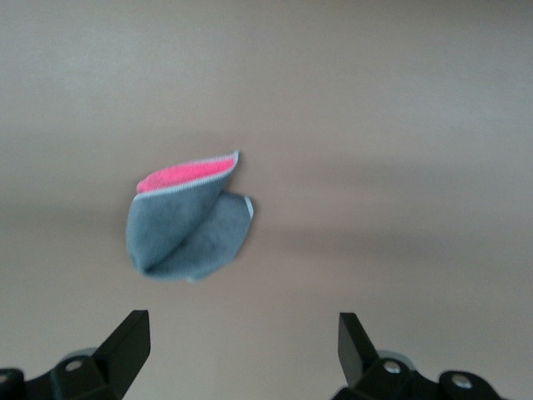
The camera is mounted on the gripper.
Within 0.04 meters, is the end effector aimed at the towel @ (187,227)? Reply YES or NO. NO
What is the remaining forward travel for the fingers to reach the towel? Around 0.220 meters
